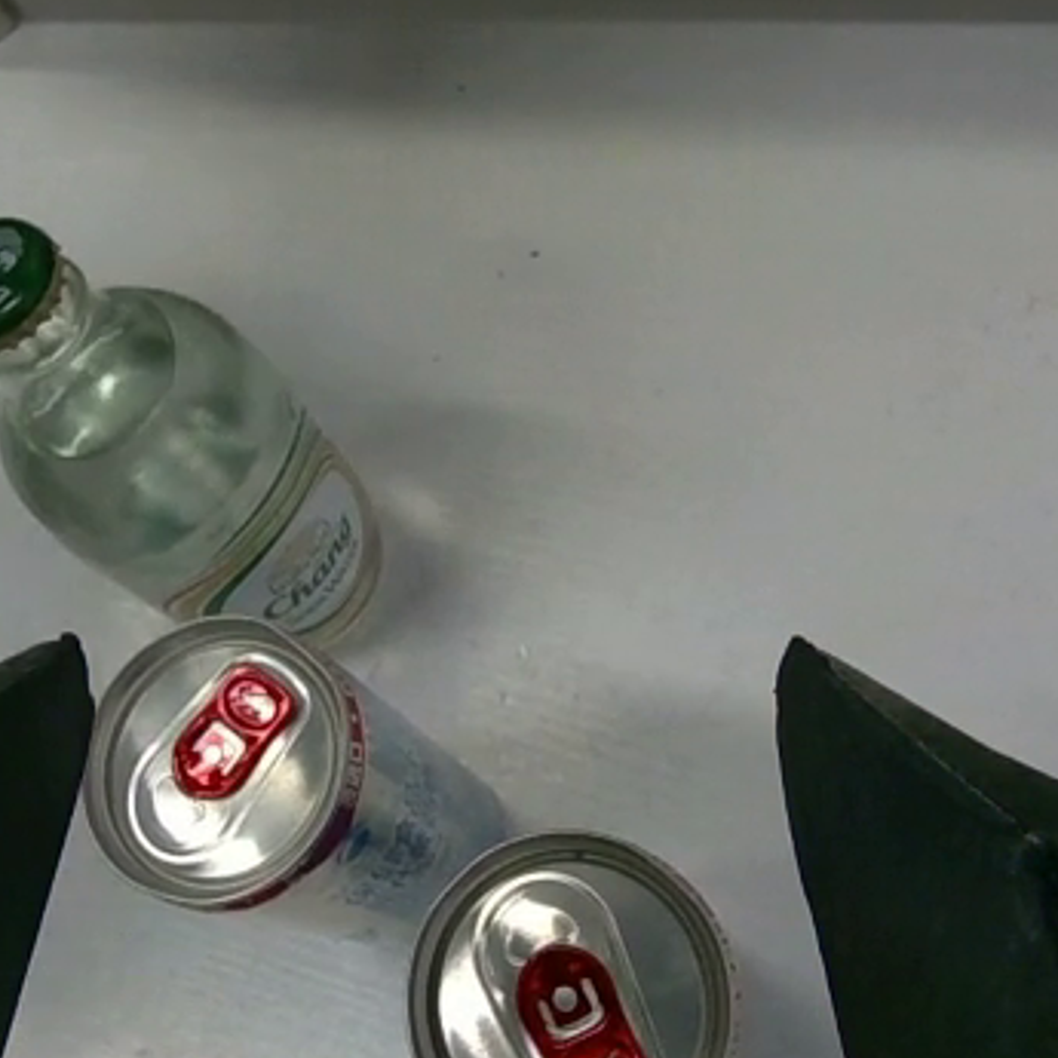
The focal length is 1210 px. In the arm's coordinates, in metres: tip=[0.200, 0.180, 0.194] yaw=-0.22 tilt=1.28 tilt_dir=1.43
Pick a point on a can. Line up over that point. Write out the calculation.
Can: pixel (571, 964)
Where the gripper would land: (634, 863)
Gap right in the image ≈ 0.007 m, ignoring height (the point only appears left of the landing spot because of the viewpoint)
Gap up in the image ≈ -0.031 m
Image right, in the arm's axes = (cos(yaw), sin(yaw)) = (cos(-0.22), sin(-0.22)) = (0.976, -0.218)
Image up, in the arm's axes = (-sin(yaw), cos(yaw)) = (0.218, 0.976)
Move = gap right · image right + gap up · image up = 0.007 · (0.976, -0.218) + (-0.031) · (0.218, 0.976) = (0.000, -0.032) m
Goal = tip + move = (0.200, 0.180) + (0.000, -0.032) = (0.200, 0.148) m
Length of the move = √(0.000² + (-0.032)²) = 0.032 m
Lined up before moving (within 0.02 m)? 0.032 ≥ 0.02, so no
